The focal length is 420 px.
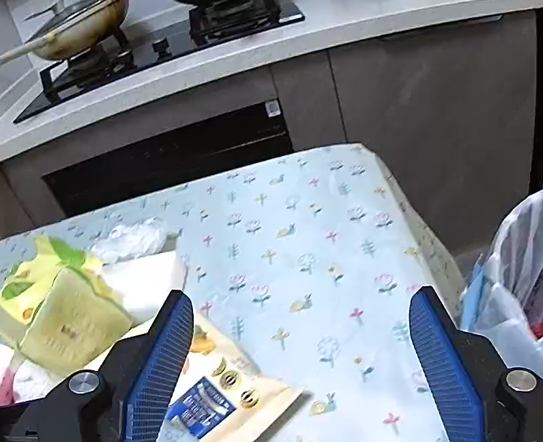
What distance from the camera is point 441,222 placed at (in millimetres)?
1119

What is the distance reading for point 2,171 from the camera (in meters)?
0.880

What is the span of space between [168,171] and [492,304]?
2.580ft

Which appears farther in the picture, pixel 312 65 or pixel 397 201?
pixel 312 65

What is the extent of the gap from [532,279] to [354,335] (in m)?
0.250

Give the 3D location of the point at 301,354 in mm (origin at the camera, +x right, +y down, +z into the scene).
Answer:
(23, 105, 319)

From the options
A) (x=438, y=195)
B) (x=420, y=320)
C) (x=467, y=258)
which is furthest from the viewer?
(x=467, y=258)

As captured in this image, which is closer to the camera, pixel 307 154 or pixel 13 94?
pixel 307 154

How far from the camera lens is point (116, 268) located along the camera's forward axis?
42.1cm

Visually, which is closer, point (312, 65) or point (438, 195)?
point (312, 65)

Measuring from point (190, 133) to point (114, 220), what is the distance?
38.1 cm

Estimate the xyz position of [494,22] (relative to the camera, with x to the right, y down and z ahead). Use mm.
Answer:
(486, -432, 761)

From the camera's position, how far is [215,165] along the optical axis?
37.11 inches

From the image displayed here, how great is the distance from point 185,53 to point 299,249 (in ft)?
2.101

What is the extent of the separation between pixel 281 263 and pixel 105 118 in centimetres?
62.8

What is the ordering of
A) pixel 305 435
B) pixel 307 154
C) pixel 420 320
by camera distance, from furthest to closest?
pixel 307 154 → pixel 305 435 → pixel 420 320

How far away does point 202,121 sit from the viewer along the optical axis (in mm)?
872

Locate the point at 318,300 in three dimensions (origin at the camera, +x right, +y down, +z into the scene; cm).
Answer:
(3.9, 6.8, 35.6)

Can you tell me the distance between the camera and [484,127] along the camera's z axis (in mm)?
930

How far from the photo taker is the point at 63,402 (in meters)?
0.071

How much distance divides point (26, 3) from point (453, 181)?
1.470 metres

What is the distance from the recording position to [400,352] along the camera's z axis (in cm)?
29.3

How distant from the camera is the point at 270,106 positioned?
0.865 m
